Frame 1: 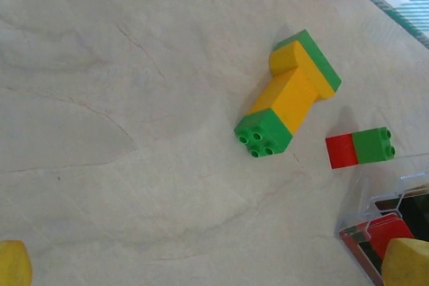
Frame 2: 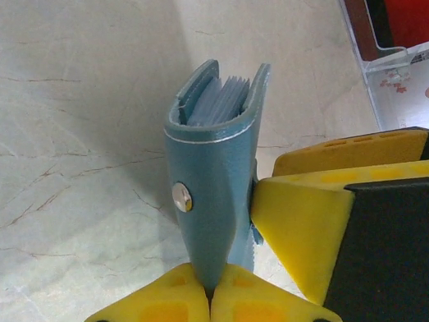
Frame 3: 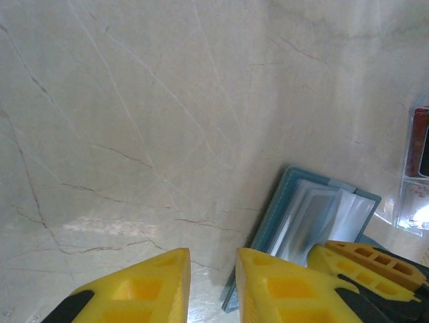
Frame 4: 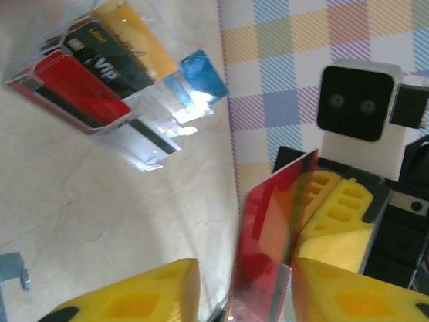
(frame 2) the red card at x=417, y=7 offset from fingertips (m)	right 0.127 / up 0.073 / forward 0.147
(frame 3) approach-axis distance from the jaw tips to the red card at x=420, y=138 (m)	0.169
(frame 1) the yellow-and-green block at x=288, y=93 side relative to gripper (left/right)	right
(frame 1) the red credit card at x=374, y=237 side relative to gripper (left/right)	right
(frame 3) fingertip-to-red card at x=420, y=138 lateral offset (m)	right 0.204
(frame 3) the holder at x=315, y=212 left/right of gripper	right
